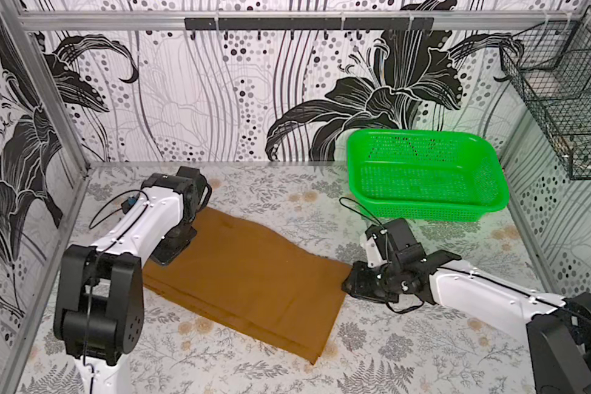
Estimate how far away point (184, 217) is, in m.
0.718
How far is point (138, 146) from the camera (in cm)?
123.0
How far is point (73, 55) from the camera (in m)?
1.018
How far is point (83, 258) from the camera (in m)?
0.533
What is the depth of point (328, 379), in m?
0.865
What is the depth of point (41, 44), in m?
0.988
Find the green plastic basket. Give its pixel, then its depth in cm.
(397, 175), 121.1 cm
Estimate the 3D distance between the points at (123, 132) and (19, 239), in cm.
37.8
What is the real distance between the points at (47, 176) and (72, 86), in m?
0.232
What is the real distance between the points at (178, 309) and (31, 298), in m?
0.370
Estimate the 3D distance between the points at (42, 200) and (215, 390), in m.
0.618
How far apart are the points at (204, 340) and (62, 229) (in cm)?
52.0
